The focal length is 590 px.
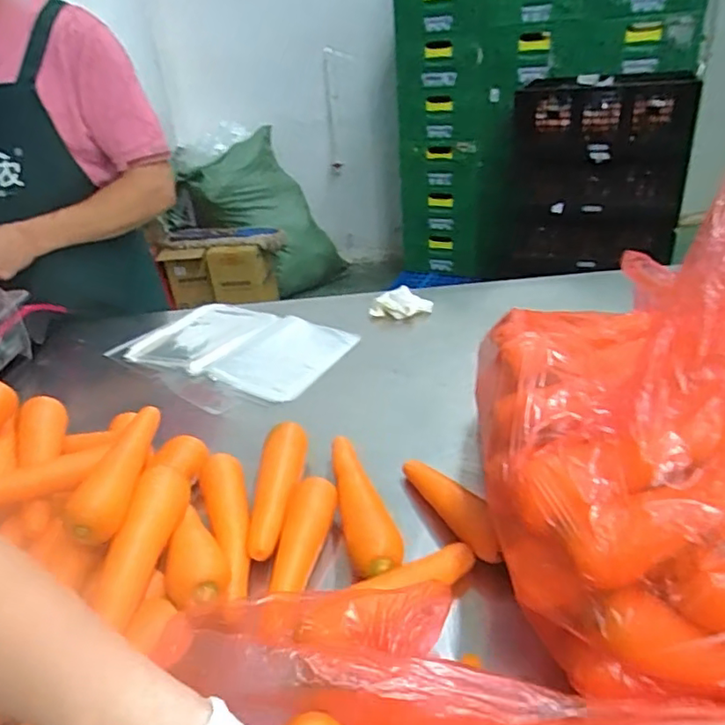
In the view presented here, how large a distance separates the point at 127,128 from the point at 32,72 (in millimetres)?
157

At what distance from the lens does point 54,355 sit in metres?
1.007

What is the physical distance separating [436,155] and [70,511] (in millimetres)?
2614

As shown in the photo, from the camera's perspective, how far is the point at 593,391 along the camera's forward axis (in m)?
0.471

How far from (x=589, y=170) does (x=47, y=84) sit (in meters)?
1.767

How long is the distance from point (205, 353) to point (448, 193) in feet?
6.863

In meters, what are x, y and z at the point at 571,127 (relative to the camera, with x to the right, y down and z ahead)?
(0.733, -0.825, 2.052)

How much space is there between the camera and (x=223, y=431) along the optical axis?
0.752 metres

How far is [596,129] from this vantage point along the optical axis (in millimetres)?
2017

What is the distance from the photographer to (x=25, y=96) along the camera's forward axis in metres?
0.948

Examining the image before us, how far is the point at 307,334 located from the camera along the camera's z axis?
0.953 meters

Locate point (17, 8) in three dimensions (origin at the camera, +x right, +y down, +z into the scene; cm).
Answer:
(-51.1, -52.4, 86.5)

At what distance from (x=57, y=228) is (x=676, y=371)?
1009 mm

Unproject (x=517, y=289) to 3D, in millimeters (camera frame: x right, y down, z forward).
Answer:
(286, -135, 1079)

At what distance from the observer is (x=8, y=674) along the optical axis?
26.6 centimetres

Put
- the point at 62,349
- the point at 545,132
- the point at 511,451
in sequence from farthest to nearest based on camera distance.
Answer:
the point at 545,132 → the point at 62,349 → the point at 511,451

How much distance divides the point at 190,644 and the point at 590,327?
0.442m

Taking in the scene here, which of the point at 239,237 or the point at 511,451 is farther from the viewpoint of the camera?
the point at 239,237

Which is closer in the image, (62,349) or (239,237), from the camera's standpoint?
(62,349)

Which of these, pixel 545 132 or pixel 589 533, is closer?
pixel 589 533

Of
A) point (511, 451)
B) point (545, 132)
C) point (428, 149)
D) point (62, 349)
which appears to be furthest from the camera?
point (428, 149)

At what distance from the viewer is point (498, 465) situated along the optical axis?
0.455 meters

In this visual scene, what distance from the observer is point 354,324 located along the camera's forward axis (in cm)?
99.3
